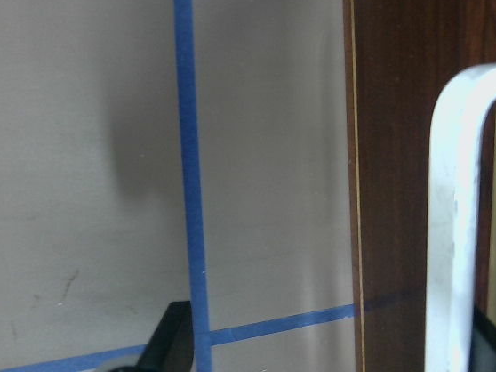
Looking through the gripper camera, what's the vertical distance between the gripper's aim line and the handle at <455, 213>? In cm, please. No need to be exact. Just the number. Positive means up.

5

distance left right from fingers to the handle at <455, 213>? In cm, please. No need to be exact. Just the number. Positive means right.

4

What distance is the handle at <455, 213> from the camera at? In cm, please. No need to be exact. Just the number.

12

